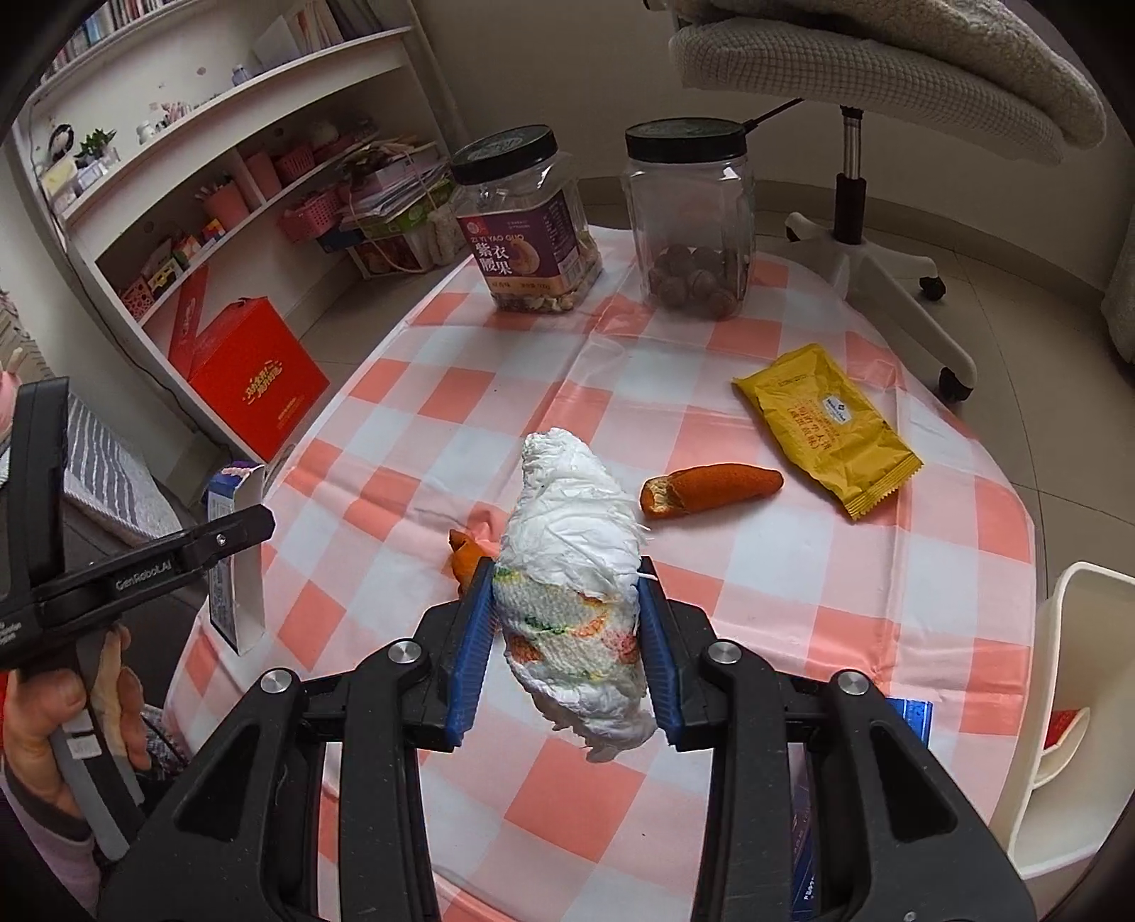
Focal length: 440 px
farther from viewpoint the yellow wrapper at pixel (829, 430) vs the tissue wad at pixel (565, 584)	yellow wrapper
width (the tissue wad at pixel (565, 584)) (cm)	3.5
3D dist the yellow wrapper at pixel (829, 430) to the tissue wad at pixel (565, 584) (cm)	22.6
